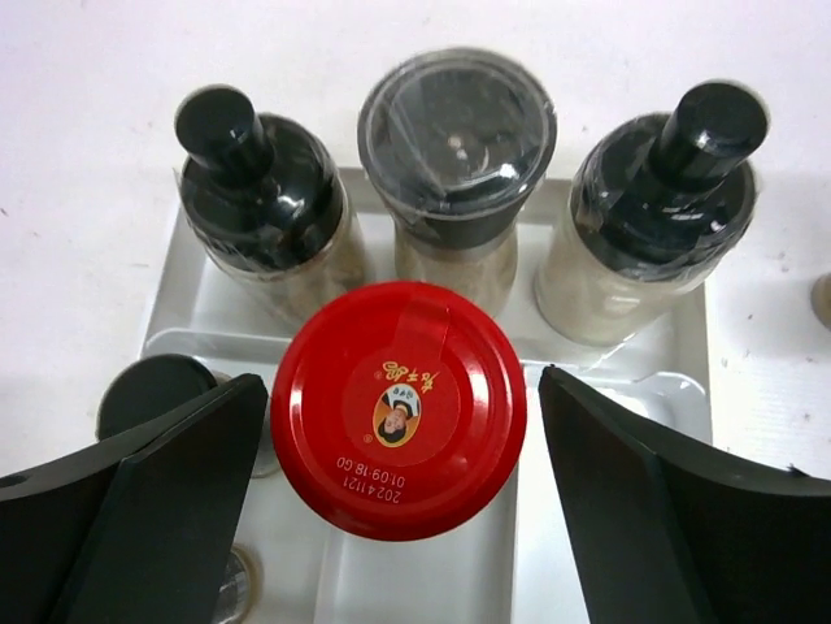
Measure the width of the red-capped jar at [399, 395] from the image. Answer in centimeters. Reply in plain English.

The true width of the red-capped jar at [399, 395] is 6.4 cm.

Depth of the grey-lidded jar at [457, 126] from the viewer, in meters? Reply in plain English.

The depth of the grey-lidded jar at [457, 126] is 0.157 m.

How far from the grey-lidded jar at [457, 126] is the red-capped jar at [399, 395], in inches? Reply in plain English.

Measured point to point, the red-capped jar at [399, 395] and the grey-lidded jar at [457, 126] are 3.4 in apart.

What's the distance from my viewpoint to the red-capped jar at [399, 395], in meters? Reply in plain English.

The range from the camera to the red-capped jar at [399, 395] is 0.129 m.

